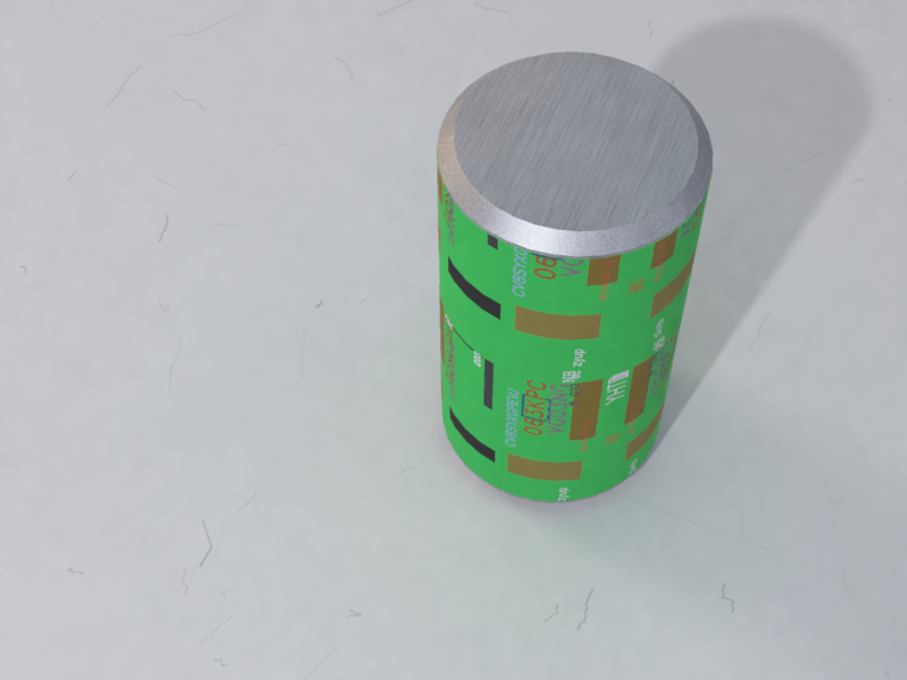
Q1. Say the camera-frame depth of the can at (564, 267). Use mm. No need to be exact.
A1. 338 mm.

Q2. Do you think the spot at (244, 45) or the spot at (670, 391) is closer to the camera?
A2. The spot at (670, 391).

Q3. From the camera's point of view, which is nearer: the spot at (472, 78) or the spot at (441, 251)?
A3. The spot at (441, 251).

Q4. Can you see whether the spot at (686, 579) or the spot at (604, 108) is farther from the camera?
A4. The spot at (686, 579).

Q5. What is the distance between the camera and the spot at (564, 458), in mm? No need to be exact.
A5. 407 mm.

